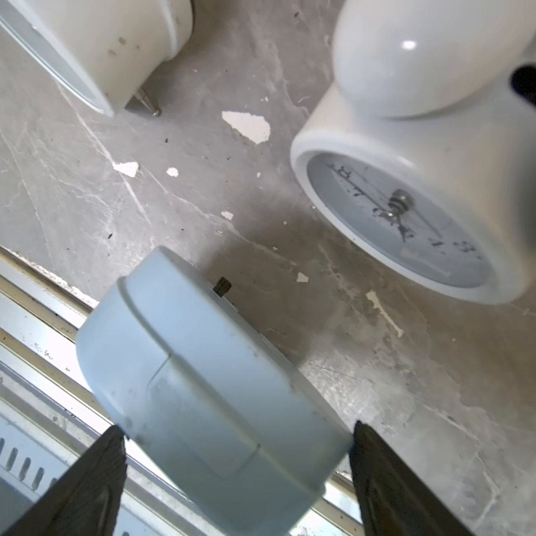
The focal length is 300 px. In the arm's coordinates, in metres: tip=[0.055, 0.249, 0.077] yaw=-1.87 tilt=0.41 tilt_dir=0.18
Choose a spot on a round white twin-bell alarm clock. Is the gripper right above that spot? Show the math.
Round white twin-bell alarm clock: pixel (472, 146)
Going straight down, the gripper lands at: (234, 441)
Gap right in the picture ≈ 0.052 m
Gap up in the picture ≈ 0.078 m
Picture right, in the arm's axes = (cos(yaw), sin(yaw)) = (cos(-1.87), sin(-1.87)) = (-0.295, -0.956)
Picture up, in the arm's axes = (-sin(yaw), cos(yaw)) = (0.956, -0.295)
Move = gap right × picture right + gap up × picture up = 0.052 × (-0.295, -0.956) + 0.078 × (0.956, -0.295) = (0.059, -0.073) m
New position = tip + move = (0.055, 0.249) + (0.059, -0.073) = (0.114, 0.176) m
Distance to move = √(0.059² + (-0.073)²) = 0.094 m
Lined up (within 0.02 m)? 0.094 ≥ 0.02, so no
